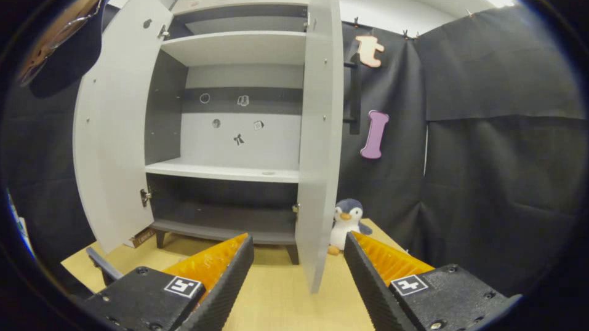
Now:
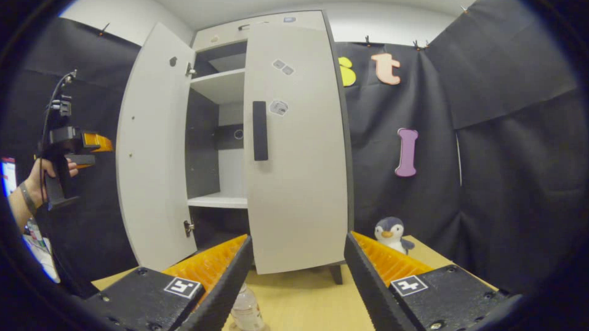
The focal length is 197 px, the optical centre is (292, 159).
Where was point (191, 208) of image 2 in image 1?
[148, 176]
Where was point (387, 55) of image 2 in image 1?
[373, 38]
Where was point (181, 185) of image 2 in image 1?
[139, 150]
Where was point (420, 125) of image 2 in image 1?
[392, 110]
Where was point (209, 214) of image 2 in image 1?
[167, 182]
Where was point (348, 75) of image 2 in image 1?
hidden
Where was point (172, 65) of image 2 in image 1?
[145, 27]
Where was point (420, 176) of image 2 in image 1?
[384, 161]
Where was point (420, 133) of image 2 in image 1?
[391, 117]
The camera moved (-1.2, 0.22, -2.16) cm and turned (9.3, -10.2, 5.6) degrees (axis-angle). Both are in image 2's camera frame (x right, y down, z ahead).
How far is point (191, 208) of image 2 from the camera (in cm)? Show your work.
Same point in image 1: (148, 176)
Lens distortion: too large to triangulate
Depth ≈ 56.8 cm
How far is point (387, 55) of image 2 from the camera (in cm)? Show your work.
Same point in image 1: (373, 38)
Lens distortion: too large to triangulate
Depth ≈ 99.9 cm
